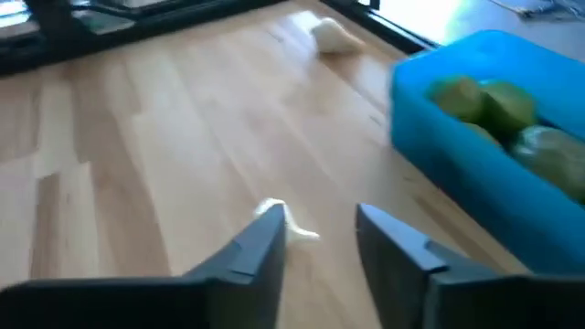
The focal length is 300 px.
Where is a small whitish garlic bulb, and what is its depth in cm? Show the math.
Pixel: (335, 41)
Edge pixels: (315, 26), (347, 52)
Size in the image = sqrt((347 - 315)**2 + (52 - 26)**2) = 41 px
Real size ~ 4.9 cm
Distance = focal length * real size / size in the image = 300 * 4.9 / 41 = 35.9 cm
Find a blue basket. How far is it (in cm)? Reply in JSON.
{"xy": [523, 209], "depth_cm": 16.7}
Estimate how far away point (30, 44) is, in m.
0.39
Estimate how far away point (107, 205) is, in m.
0.24
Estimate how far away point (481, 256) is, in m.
0.20
